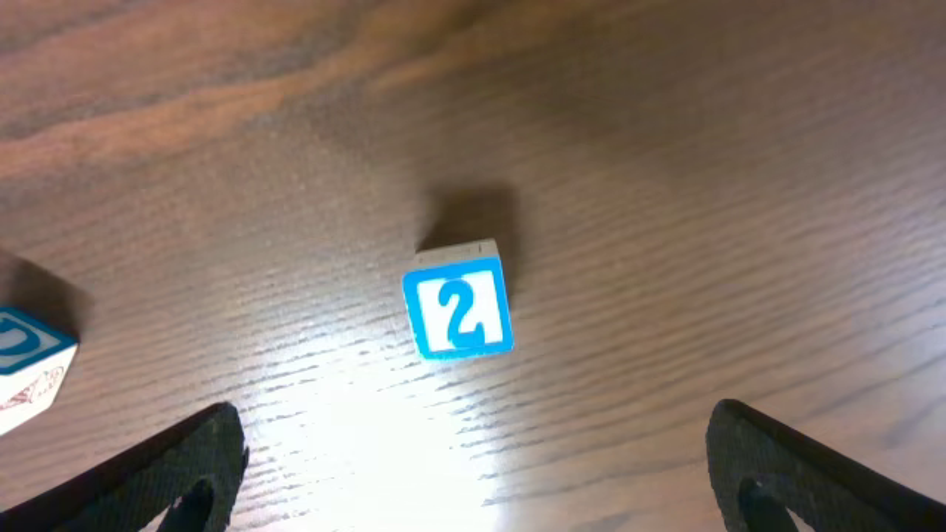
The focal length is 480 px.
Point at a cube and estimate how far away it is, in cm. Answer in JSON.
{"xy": [454, 282], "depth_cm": 14.1}
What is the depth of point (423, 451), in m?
0.186
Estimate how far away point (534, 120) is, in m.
0.159
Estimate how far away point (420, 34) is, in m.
0.154
